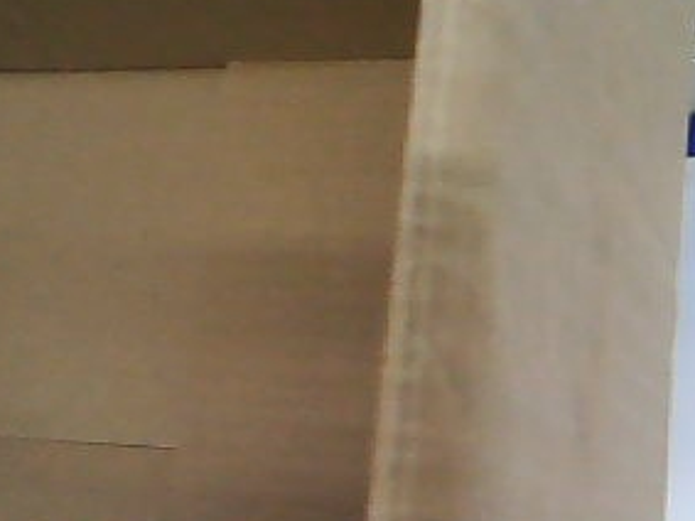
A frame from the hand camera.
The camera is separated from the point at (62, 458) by 38.4 cm.
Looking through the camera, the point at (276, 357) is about 37.2 cm away.
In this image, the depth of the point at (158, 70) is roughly 39.1 cm.
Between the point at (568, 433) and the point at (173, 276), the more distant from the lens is the point at (173, 276).
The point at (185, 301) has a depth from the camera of 38.4 cm.
